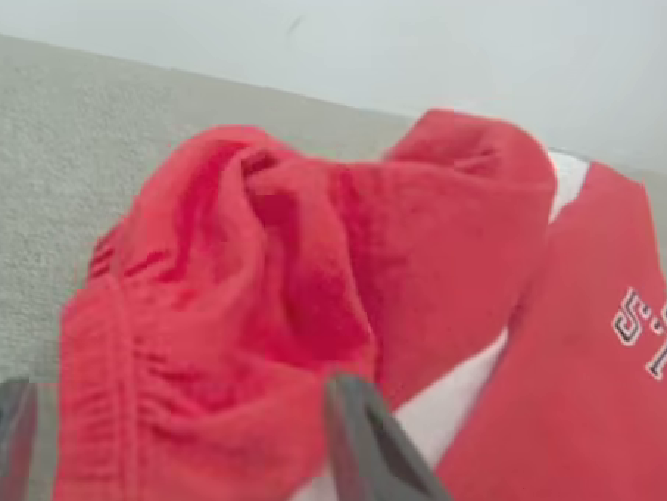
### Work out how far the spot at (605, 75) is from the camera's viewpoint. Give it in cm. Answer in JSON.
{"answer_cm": 73.8}

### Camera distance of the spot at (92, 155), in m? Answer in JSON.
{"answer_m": 0.279}

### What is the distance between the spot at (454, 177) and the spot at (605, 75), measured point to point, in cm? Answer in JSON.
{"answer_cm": 59.9}

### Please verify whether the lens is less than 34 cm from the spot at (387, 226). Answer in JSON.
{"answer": true}

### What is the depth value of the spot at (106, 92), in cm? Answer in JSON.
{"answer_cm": 34.2}

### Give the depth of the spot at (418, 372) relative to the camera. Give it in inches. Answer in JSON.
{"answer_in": 6.8}

